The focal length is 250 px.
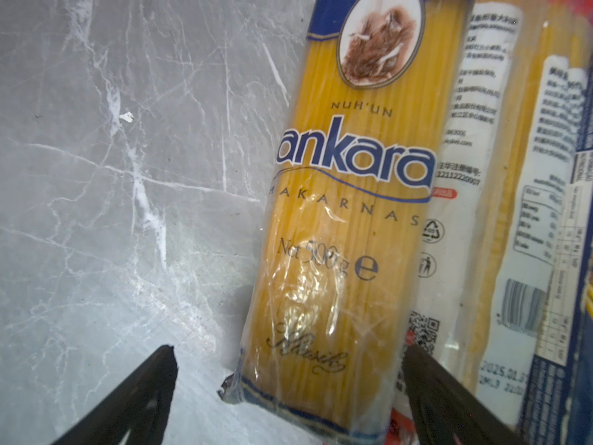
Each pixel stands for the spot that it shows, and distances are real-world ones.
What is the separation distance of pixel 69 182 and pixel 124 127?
4.3cm

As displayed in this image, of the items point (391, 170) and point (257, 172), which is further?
point (257, 172)

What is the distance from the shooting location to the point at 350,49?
0.382 feet

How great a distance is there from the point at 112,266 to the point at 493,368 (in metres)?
0.195

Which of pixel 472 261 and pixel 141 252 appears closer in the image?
pixel 472 261

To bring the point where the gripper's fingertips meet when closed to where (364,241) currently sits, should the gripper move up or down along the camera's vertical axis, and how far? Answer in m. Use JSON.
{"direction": "up", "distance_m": 0.040}

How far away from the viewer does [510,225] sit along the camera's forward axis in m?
0.116

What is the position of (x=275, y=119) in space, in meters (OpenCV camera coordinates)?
(-0.013, -0.057, 0.147)

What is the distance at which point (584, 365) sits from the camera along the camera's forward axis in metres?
0.112

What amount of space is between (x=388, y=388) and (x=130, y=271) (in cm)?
14.1

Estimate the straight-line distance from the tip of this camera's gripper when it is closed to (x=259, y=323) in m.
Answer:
0.021

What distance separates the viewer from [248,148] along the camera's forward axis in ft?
0.477

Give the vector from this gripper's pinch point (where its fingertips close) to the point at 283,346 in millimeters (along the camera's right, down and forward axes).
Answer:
(-3, 0, 9)

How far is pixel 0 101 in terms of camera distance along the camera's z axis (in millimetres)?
143

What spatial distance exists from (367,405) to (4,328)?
192 mm

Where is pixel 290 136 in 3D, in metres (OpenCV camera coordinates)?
(-0.003, -0.039, 0.119)

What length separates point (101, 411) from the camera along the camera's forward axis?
0.065 m

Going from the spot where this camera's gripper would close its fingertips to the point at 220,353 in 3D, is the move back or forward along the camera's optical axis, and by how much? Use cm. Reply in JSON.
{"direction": "forward", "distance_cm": 4.3}

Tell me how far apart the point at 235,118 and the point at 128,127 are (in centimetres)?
6.3

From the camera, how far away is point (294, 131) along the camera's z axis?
118mm

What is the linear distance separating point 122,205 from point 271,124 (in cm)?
9.6

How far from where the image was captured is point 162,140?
144 mm

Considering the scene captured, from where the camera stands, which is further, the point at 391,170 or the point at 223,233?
the point at 223,233

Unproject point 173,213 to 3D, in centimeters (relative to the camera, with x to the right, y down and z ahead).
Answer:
(-7.1, -0.5, 14.2)

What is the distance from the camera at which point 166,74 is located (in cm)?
14.6
